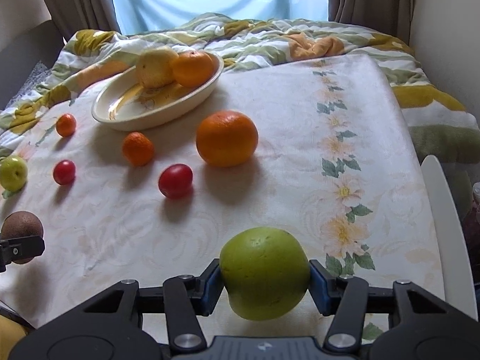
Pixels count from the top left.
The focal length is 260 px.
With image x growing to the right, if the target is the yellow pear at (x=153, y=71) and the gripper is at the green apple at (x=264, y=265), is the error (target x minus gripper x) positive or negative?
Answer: Negative
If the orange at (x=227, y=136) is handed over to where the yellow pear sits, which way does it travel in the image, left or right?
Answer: Left
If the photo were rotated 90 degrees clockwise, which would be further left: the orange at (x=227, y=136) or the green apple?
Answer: The green apple
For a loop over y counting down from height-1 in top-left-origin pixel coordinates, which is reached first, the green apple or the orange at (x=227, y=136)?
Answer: The green apple
